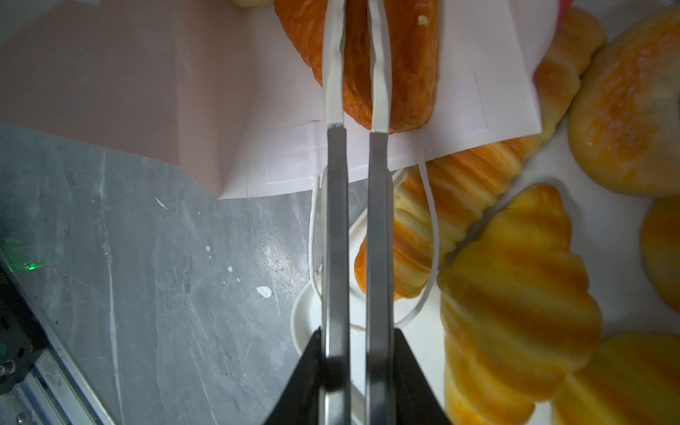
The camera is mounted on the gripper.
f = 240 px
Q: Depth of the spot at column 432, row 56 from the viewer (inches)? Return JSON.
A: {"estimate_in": 5.0}
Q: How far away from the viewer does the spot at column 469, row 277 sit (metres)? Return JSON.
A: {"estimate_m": 0.128}
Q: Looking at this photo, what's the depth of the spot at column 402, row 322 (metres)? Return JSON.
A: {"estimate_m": 0.167}
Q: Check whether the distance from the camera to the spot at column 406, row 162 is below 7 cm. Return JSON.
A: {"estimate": false}
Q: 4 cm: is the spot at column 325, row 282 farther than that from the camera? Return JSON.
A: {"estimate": true}
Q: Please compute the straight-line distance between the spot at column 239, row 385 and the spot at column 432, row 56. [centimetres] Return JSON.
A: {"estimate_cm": 26.7}
